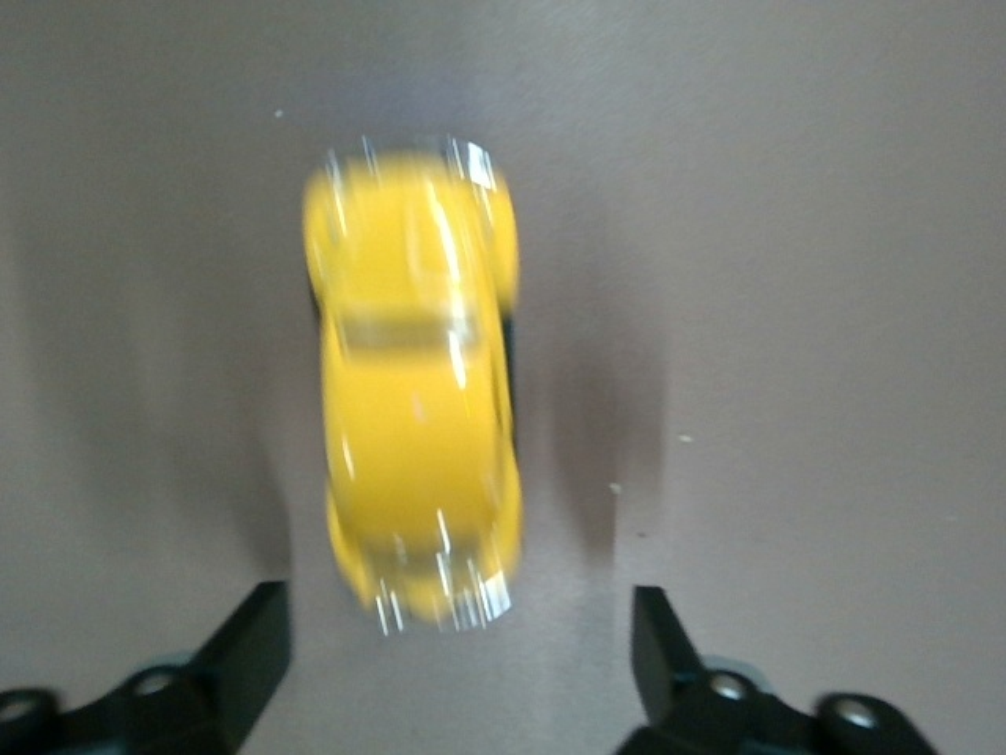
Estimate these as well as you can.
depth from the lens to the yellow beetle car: 11.3 centimeters
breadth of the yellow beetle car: 3.6 centimeters
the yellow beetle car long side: 12.4 centimeters
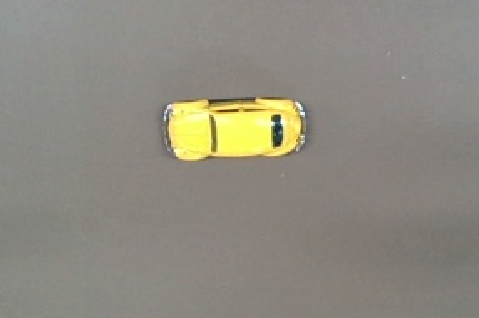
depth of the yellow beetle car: 49.7 centimeters
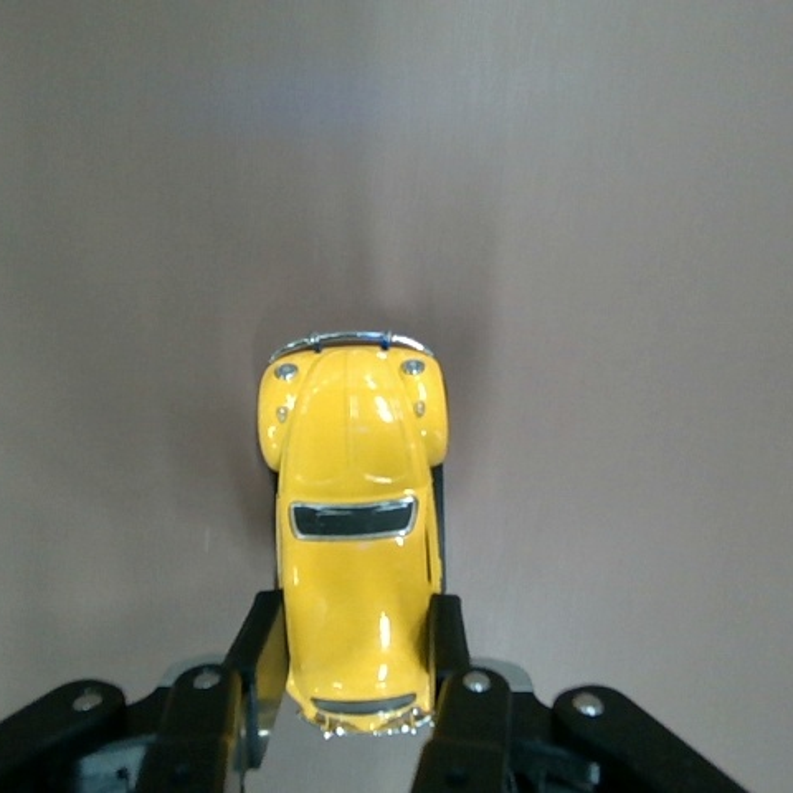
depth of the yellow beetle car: 14.4 centimeters
